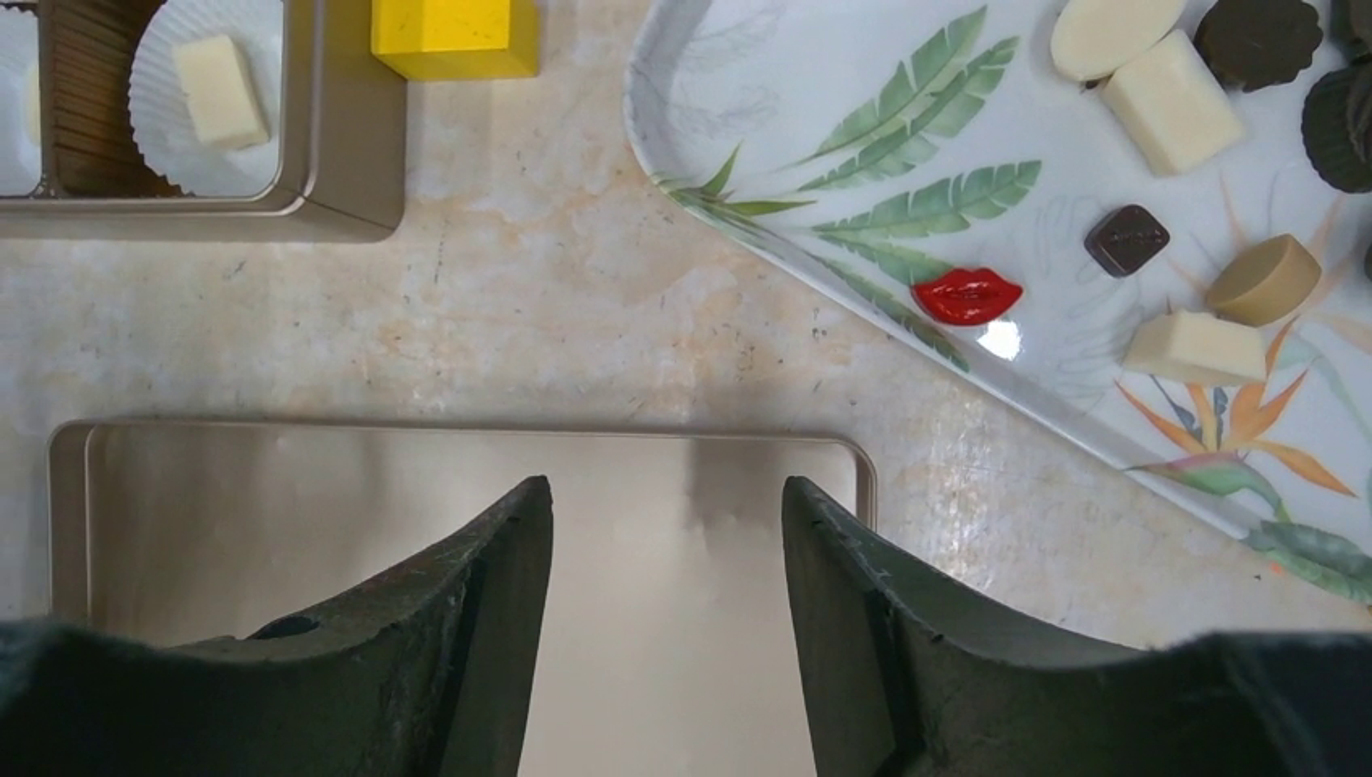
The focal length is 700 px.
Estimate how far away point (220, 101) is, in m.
0.253
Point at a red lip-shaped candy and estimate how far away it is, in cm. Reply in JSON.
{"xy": [969, 298], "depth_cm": 22.0}
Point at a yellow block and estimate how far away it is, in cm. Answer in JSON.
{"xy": [440, 39], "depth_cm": 23.2}
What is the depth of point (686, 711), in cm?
25.3
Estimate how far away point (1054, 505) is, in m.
0.231
